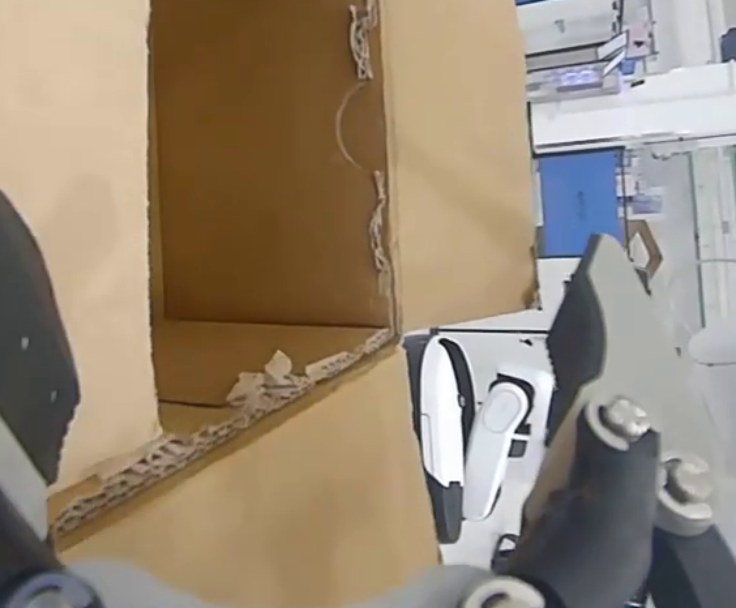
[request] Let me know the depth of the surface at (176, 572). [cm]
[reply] 15.7 centimetres
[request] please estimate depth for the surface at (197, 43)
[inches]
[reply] 13.8 inches
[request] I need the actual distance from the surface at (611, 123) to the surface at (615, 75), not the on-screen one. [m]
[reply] 0.589 metres
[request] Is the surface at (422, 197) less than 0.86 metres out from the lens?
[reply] yes
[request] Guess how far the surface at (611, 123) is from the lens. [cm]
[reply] 685.8 centimetres
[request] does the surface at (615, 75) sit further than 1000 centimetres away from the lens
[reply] no
